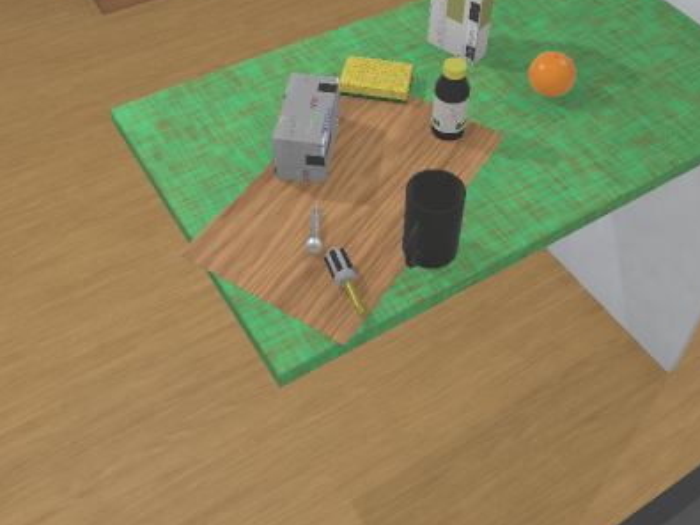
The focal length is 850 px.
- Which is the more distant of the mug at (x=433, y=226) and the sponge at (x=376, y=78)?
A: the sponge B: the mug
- A
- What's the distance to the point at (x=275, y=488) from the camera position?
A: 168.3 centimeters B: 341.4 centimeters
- A
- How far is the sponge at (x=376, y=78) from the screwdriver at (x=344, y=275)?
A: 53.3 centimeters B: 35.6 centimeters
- B
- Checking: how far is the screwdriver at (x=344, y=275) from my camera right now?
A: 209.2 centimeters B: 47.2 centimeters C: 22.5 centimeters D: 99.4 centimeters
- D
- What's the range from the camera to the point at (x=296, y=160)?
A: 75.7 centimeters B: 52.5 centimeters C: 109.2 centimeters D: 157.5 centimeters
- C
